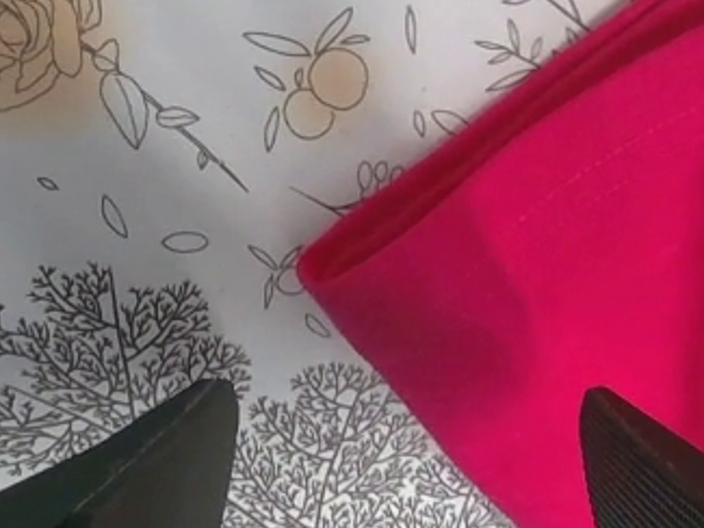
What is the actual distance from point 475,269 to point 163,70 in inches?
2.45

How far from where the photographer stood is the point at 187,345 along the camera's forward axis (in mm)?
154

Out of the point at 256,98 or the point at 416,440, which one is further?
the point at 416,440

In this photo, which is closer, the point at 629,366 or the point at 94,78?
the point at 94,78

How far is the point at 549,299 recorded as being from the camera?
161 mm

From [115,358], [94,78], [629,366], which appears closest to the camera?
[94,78]

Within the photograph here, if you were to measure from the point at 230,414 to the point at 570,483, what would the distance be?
0.257 ft

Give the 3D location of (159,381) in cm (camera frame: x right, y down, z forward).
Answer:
(-3.5, 2.2, 15.6)

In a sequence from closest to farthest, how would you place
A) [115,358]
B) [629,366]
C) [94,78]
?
[94,78]
[115,358]
[629,366]

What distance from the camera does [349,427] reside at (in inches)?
6.69

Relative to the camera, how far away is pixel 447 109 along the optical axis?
0.477 feet

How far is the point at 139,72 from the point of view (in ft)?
0.435

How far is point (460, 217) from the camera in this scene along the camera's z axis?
145 mm

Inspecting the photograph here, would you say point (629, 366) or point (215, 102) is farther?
point (629, 366)

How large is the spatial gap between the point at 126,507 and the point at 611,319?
105 millimetres

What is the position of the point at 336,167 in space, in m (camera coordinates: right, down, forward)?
(-0.002, -0.016, 0.146)

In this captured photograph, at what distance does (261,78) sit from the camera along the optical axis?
137mm

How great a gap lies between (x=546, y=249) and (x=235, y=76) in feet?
0.207

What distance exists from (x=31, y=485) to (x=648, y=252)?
116 millimetres

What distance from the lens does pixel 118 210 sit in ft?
0.462

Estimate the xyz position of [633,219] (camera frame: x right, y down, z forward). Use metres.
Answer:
(0.053, -0.008, 0.156)

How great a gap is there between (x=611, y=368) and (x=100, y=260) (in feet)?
0.333

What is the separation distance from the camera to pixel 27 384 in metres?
0.151
